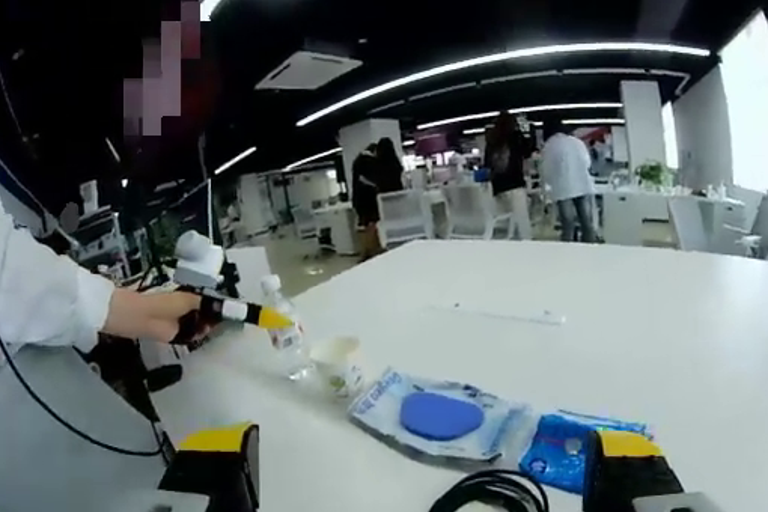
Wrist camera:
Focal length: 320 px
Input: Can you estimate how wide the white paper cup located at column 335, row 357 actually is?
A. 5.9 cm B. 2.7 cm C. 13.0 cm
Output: A
